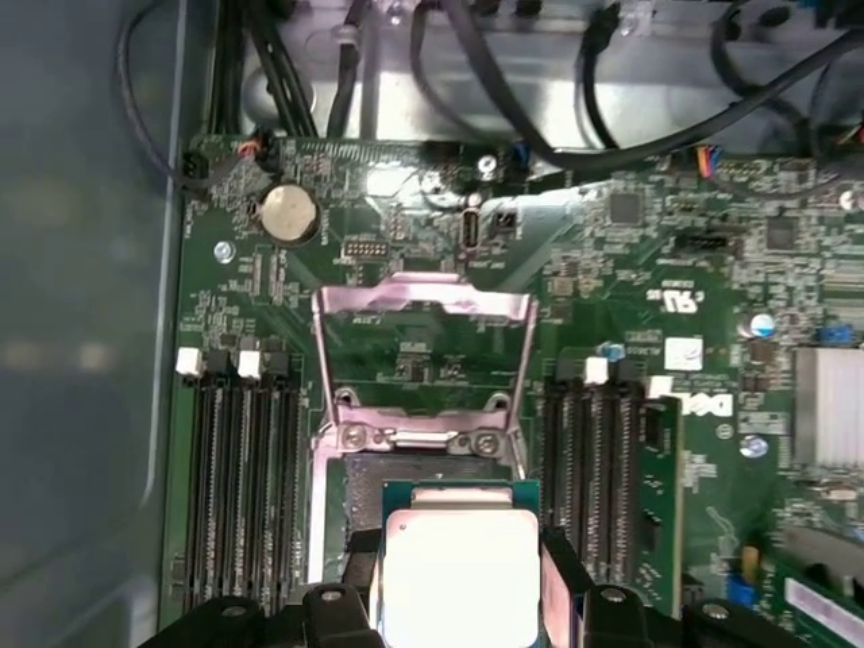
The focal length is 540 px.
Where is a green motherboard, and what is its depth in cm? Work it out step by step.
Location: (616, 323)
Endpoints: (177, 382), (797, 382)
Size in pixels = 797 - 177 = 620 px
Physical size ≈ 22.1 cm
Distance from the camera = focal length × physical size / size in pixels = 540 × 22.1 / 620 = 19.2 cm
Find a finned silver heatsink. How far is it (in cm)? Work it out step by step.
Location: (829, 385)
Endpoints: (829, 348), (829, 465)
Size in pixels = 465 - 348 = 117 px
Physical size ≈ 4.0 cm
Distance from the camera = focal length × physical size / size in pixels = 540 × 4.0 / 117 = 18.5 cm
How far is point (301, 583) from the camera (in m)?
0.188
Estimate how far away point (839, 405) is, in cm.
18.4
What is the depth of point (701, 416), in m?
0.193
